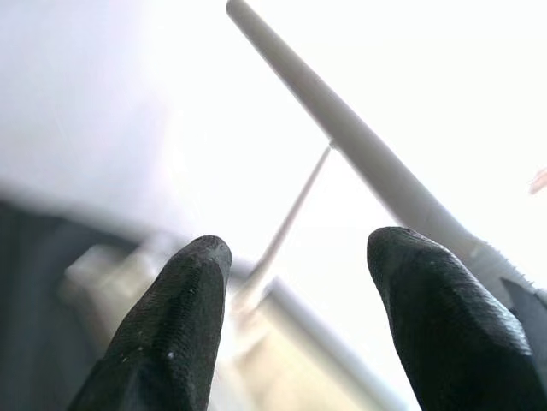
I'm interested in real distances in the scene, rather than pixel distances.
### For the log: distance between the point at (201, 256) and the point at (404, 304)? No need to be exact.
48 mm.

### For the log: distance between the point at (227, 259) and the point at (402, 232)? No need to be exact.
49 mm.

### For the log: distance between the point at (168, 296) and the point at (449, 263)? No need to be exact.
57 mm.

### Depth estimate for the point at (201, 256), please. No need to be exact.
84 mm.

